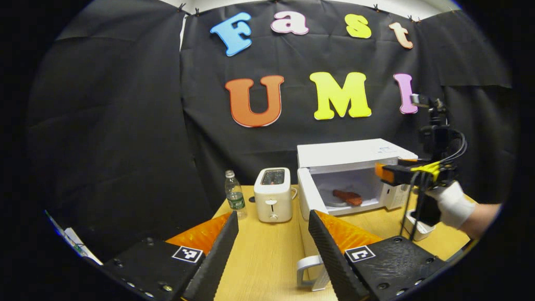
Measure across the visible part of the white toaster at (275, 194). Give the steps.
Actual size ≈ 11.0 cm
Edge pixels: (254, 196), (290, 194)
Size in pixels = √((290 - 254)² + (196 - 194)²) = 36 px
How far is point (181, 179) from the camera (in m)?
0.731
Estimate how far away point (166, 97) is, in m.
0.664
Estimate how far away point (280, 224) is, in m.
0.497
